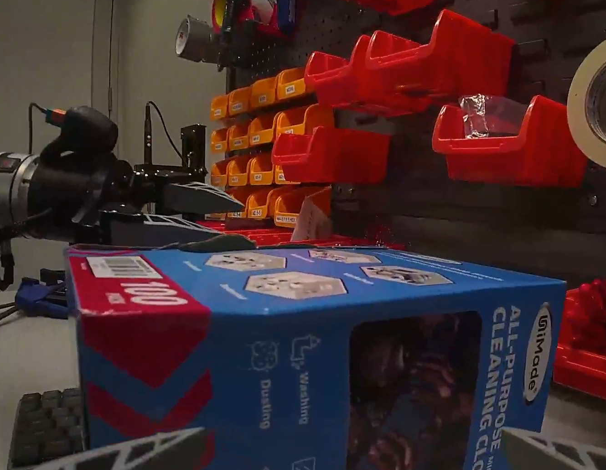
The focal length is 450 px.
Prompt: I want to know how far the point at x=127, y=48 is from the camera. Measure in inches. Roughly is fine.
Response: 94

Prompt: Tell me the distance from the viewpoint to the point at x=1, y=455. Measure in inches. Roughly is fine.
Response: 14

Prompt: Depth reading at the point at x=489, y=172? Measure in inches. Roughly is fine.
Response: 16

Prompt: Along the viewing direction, how far away is the point at x=23, y=256? Measure in inches. Roughly is fine.
Response: 92

Prompt: Camera distance of the point at x=580, y=355? Measure in inches. Roughly is fine.
Response: 12

